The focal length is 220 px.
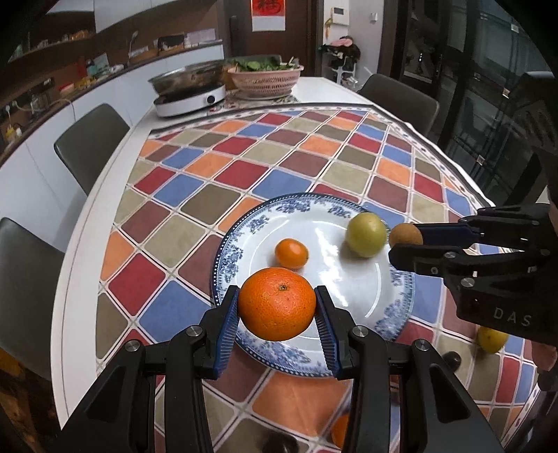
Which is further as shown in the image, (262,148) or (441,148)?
(441,148)

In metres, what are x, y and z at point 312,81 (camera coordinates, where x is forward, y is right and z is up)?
(0.834, 0.158, 0.686)

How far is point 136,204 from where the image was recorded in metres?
0.302

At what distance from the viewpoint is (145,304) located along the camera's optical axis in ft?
0.644

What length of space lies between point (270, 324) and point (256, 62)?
0.857 meters

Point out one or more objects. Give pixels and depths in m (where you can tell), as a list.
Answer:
- yellow fruit (493, 340)
- green fruit (366, 234): 0.207 m
- pan (187, 79): 0.469 m
- blue-and-white plate (394, 310): 0.180 m

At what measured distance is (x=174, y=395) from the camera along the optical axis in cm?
4.1

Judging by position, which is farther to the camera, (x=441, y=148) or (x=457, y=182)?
(x=441, y=148)

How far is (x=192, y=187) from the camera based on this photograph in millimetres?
320

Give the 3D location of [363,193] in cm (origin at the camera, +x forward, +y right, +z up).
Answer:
(30.5, 12.8, 5.0)

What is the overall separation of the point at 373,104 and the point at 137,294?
84.2cm

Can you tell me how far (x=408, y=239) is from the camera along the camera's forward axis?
124 millimetres

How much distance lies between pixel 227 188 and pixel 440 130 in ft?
5.210

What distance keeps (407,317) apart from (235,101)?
0.715 meters

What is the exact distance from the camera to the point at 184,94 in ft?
1.694

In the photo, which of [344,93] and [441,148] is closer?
[344,93]

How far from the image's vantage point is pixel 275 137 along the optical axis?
420 millimetres

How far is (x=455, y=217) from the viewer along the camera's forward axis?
0.278 meters
